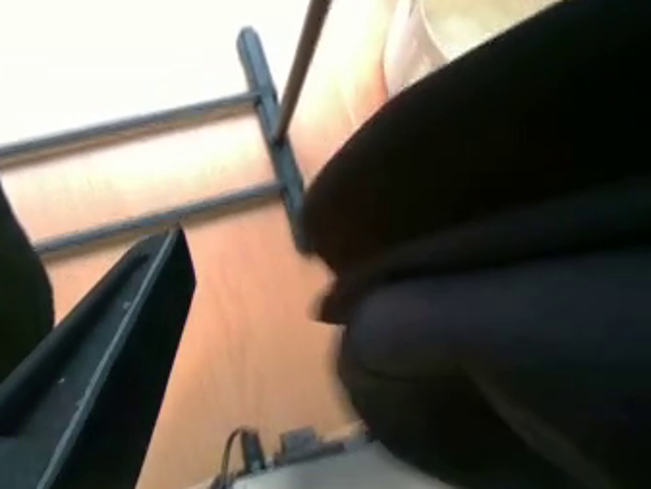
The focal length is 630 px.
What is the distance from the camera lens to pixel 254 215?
0.98 meters

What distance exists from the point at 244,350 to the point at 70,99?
44.0cm

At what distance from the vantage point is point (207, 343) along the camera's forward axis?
0.97 meters

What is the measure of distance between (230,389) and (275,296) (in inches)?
6.25

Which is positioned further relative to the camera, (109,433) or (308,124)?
(308,124)

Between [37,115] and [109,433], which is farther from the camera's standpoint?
[37,115]

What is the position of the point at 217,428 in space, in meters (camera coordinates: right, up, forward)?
(-0.164, -0.284, 0.974)

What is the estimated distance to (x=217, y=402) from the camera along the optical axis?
0.97 meters

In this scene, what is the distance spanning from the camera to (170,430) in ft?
3.15

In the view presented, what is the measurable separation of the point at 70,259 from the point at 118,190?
0.12m

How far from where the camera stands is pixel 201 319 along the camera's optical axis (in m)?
0.97

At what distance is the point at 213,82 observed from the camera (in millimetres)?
959

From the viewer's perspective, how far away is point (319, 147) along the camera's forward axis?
0.98m

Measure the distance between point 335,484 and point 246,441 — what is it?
0.19 metres

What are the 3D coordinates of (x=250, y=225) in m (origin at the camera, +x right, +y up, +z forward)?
(-0.112, 0.029, 0.979)

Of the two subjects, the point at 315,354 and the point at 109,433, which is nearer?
the point at 109,433

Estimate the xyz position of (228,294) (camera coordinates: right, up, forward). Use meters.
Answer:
(-0.144, -0.077, 0.974)

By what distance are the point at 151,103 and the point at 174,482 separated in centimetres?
56.8

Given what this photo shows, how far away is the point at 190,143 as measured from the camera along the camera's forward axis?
957 millimetres

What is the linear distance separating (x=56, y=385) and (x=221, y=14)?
0.88 m

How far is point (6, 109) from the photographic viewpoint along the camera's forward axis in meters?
0.92
